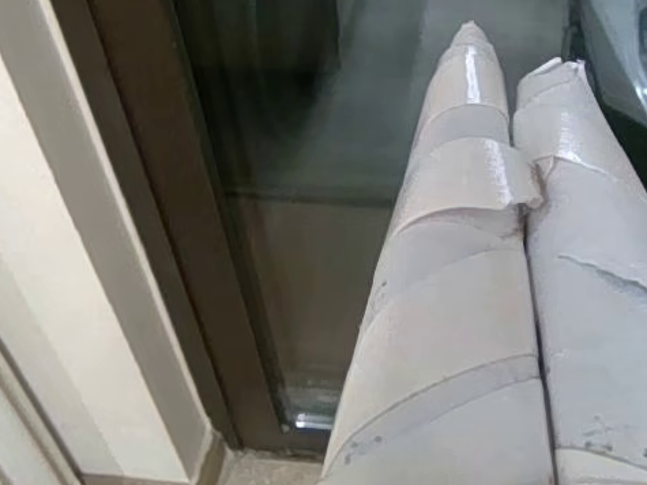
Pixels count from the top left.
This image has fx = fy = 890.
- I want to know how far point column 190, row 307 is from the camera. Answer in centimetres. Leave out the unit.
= 114.5
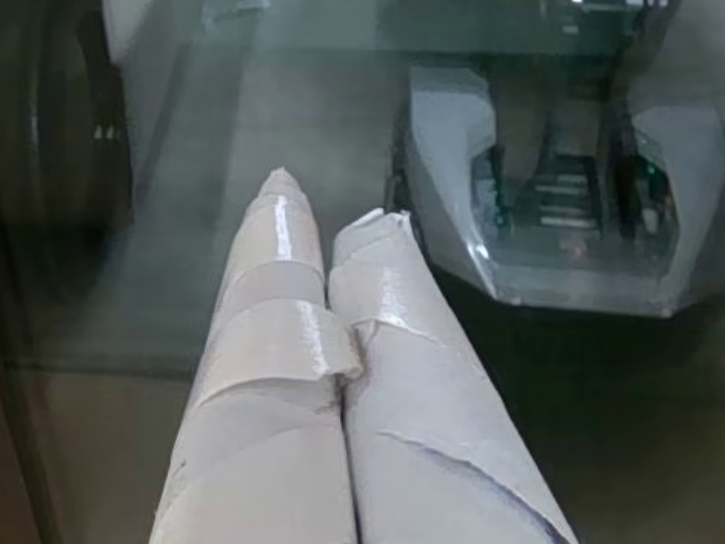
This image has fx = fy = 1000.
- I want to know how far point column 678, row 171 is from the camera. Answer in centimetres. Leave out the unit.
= 82.2
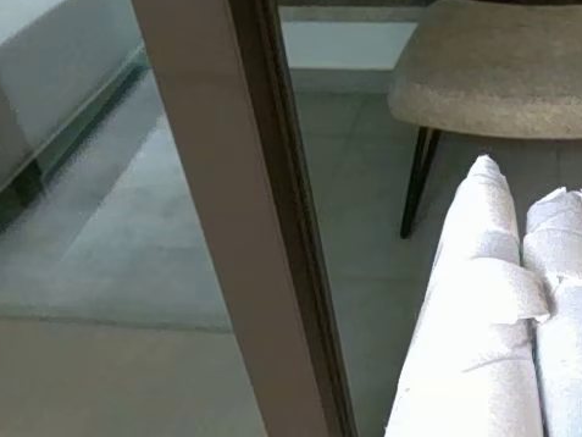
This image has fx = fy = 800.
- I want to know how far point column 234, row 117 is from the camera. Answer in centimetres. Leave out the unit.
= 71.8
